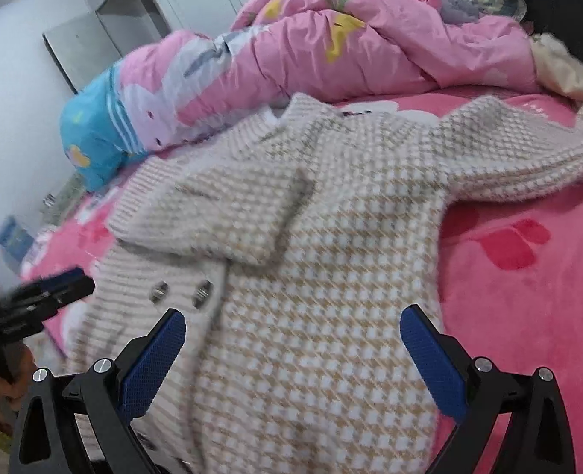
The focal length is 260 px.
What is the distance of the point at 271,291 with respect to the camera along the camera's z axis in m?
0.212

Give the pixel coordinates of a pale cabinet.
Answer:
[93,36]

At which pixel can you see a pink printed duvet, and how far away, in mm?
(379,49), 346 mm

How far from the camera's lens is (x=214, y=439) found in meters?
0.150

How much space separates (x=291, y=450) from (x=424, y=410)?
89 millimetres

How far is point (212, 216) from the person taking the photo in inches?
10.22

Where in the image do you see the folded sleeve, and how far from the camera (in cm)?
(226, 216), 25.4 cm

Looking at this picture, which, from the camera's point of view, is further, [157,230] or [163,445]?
[157,230]

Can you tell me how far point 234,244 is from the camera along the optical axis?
23.8 cm

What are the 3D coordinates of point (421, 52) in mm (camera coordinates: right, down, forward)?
(219, -312, 322)

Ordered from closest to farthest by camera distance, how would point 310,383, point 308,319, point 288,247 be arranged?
point 310,383, point 308,319, point 288,247

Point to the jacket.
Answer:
(320, 340)

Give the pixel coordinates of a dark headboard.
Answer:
[572,6]

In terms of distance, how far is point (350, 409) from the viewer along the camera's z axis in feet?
0.431

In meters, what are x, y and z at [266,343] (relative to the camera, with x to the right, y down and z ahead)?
(-0.018, 0.078, 0.182)

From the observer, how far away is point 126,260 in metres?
0.323

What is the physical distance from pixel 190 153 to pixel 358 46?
1.435 ft

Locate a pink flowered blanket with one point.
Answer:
[550, 297]

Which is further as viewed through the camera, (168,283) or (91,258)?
(91,258)

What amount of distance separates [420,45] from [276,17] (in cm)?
31.7

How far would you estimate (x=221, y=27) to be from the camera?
1.710m

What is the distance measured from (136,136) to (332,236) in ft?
2.157

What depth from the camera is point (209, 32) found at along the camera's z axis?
5.742ft
